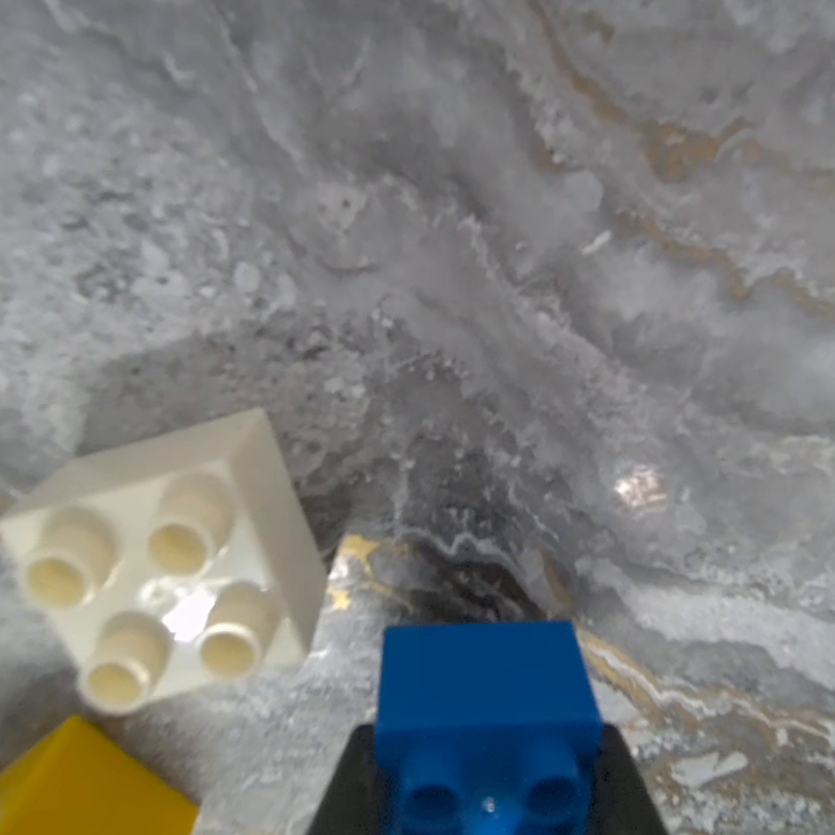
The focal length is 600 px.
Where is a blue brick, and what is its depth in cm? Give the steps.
Position in the image: (490, 724)
Endpoints: (382, 769), (594, 761)
Span in pixels = √((594 - 382)² + (769 - 761)²) = 212 px
Real span ≈ 2.9 cm
Distance from the camera = focal length · real span / span in pixels = 600 · 2.9 / 212 = 8.2 cm
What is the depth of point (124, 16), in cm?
7.6
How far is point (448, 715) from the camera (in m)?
0.08
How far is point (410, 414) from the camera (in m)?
0.10
